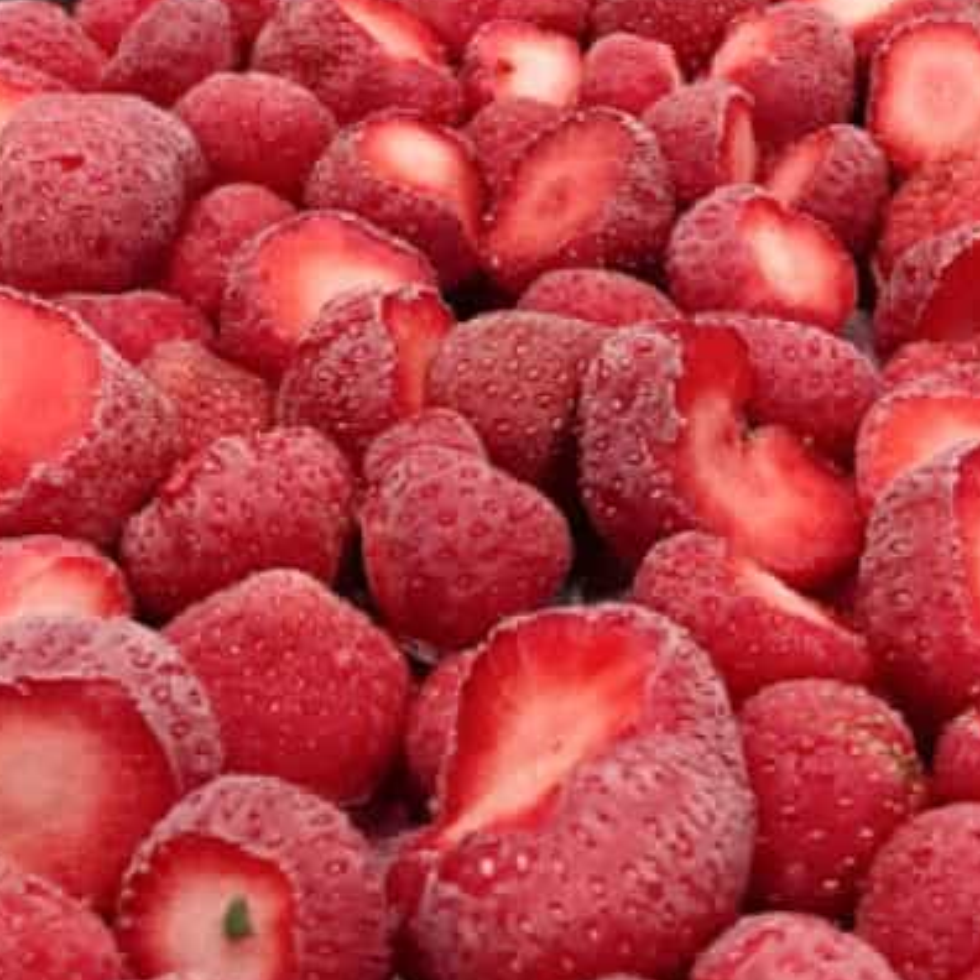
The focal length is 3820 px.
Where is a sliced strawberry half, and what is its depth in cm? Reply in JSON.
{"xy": [704, 456], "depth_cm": 36.7}
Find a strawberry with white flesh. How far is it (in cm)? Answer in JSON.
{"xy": [53, 751], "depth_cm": 32.1}
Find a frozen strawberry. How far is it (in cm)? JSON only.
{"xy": [577, 820], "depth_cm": 31.1}
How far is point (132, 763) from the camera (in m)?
0.32
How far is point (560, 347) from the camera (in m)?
0.38
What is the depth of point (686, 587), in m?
0.35
